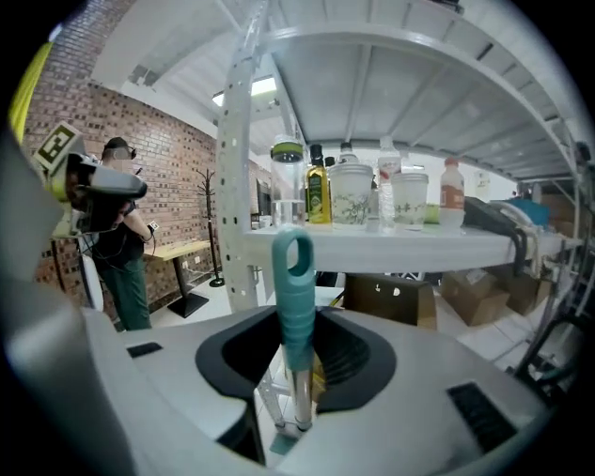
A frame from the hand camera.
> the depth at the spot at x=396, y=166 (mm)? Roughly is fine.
approx. 275 mm
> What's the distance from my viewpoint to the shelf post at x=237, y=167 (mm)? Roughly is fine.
approx. 187 mm
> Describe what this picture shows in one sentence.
A fisheye view from a gripper holding a tool with a teal handle, in front of a white metal shelf with bottles and cups, with a person standing by a brick-patterned wall on the left.
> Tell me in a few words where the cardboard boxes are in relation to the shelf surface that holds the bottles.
Below it, on the floor
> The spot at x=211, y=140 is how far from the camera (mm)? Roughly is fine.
approx. 1997 mm
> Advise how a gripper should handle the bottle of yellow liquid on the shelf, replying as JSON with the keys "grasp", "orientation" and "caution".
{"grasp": "close the jaws around the sides of the bottle's body", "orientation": "keep it upright", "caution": "avoid knocking the containers beside it"}
